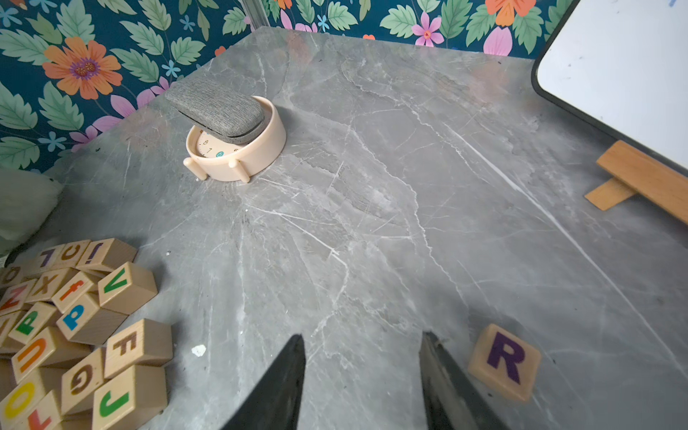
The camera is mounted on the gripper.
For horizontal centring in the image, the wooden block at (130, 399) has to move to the right.
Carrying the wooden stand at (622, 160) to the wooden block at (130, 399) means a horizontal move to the left in the frame.
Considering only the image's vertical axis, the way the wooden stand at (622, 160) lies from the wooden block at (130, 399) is up.
